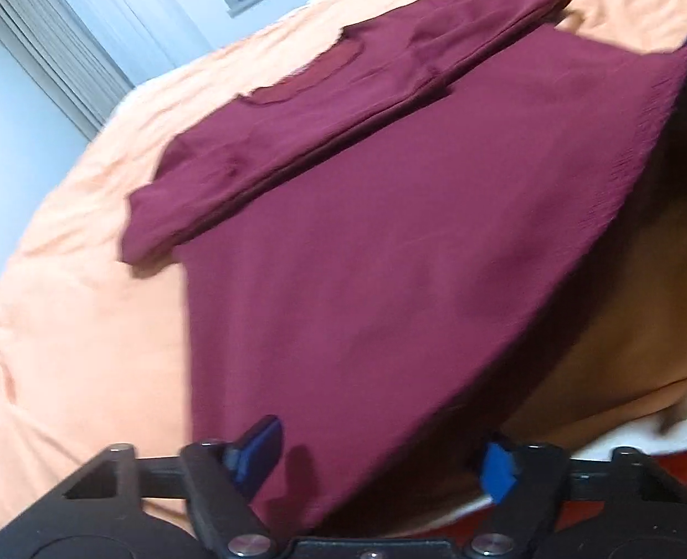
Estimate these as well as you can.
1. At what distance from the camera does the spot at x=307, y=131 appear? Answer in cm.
36.0 centimetres.
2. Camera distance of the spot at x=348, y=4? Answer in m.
0.675 metres.
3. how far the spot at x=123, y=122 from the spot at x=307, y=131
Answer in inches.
24.9 inches.
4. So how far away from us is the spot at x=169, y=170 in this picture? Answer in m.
0.487 metres.
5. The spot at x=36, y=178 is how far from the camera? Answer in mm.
1906 millimetres.
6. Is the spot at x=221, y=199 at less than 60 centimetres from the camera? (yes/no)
Yes.
